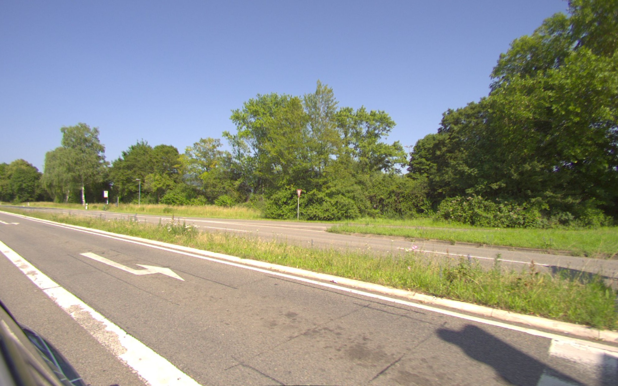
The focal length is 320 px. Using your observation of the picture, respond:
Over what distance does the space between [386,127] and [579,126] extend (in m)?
25.2

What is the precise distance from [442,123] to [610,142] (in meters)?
15.7

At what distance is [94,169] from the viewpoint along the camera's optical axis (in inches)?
2745

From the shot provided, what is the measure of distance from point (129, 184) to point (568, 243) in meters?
73.4

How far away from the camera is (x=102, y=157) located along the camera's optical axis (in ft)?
241

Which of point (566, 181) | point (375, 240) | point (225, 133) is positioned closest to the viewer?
point (375, 240)

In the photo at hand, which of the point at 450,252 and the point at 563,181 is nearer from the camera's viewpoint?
the point at 450,252

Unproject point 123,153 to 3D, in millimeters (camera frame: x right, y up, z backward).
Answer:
(-43066, 8946, -76502)

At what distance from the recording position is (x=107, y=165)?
72929 mm

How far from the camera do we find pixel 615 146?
847 inches

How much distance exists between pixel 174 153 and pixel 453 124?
60.5 m

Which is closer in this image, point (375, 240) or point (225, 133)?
point (375, 240)

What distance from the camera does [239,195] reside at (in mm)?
50486

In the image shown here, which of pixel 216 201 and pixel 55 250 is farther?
pixel 216 201

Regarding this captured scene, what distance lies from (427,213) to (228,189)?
32.1 metres

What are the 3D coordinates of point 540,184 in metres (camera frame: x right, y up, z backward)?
(15.79, 0.48, -21.42)

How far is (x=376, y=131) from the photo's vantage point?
1721 inches

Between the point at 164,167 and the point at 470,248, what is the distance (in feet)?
217

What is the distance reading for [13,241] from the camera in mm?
11791

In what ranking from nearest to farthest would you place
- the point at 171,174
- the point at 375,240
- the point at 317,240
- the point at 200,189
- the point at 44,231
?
the point at 317,240, the point at 375,240, the point at 44,231, the point at 200,189, the point at 171,174

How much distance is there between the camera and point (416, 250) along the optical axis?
10445 mm

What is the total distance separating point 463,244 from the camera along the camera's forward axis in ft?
41.1

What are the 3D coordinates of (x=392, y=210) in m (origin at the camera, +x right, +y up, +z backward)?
(9.91, -2.05, -36.15)
